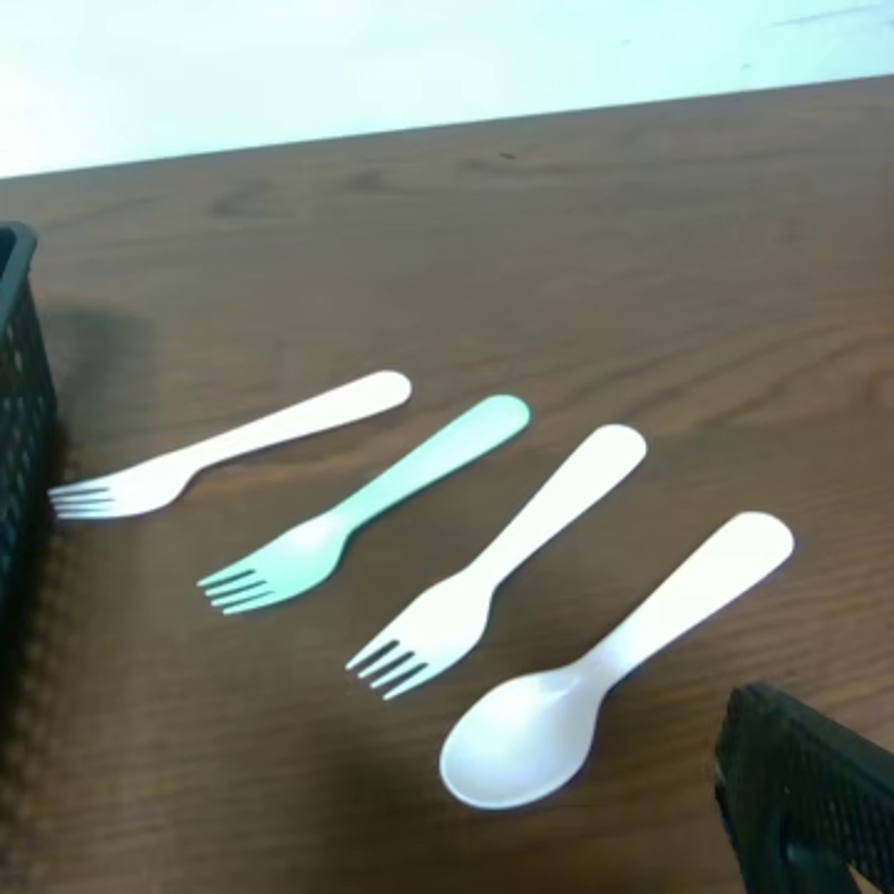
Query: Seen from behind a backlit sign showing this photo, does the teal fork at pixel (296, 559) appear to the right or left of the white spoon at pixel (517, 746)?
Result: right
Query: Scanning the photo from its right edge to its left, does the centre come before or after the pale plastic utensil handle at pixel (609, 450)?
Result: after
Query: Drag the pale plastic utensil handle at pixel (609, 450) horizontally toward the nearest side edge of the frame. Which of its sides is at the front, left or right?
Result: right
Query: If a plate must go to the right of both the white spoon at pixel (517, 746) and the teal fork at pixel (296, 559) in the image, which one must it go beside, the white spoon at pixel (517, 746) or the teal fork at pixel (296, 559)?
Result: the white spoon
